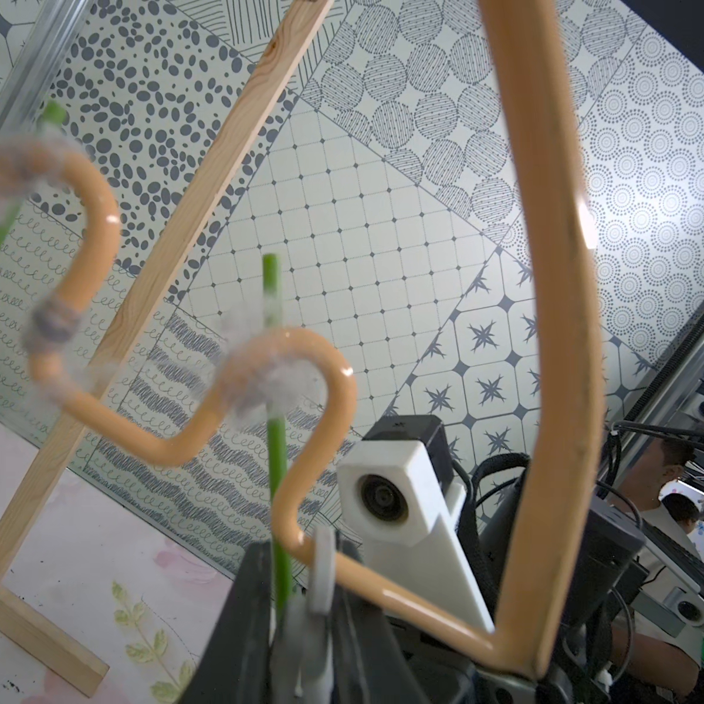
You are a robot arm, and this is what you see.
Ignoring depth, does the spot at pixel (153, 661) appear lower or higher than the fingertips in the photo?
The spot at pixel (153, 661) is lower in the photo.
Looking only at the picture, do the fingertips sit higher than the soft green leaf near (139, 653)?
Yes.
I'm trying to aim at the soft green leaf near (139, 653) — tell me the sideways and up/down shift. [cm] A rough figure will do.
That's 16 cm to the left and 37 cm down.
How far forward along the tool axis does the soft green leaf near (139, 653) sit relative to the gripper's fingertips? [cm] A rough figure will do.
About 17 cm.
